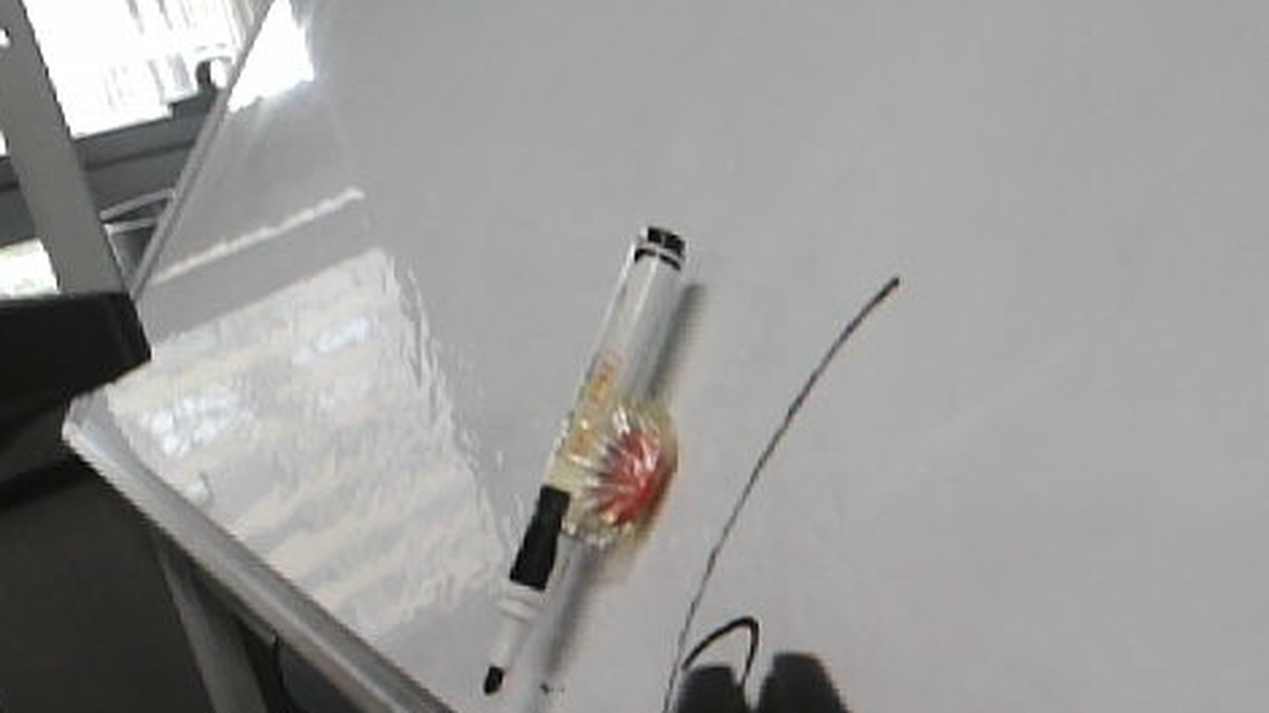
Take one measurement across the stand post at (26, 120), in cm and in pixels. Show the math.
Physical size ≈ 3.4 cm
Edge pixels: (1, 130), (61, 108)
Apparent size = √((61 - 1)² + (130 - 108)²) = 64 px
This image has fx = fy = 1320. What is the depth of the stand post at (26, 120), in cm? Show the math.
Distance from the camera = focal length × physical size / apparent size = 1320 × 3.4 / 64 = 70.1 cm
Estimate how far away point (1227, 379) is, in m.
0.27
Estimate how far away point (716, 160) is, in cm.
43.4
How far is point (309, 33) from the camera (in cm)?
78.9
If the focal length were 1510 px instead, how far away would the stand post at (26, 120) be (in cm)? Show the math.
Distance from the camera = focal length × physical size / apparent size = 1510 × 3.4 / 64 = 80.2 cm
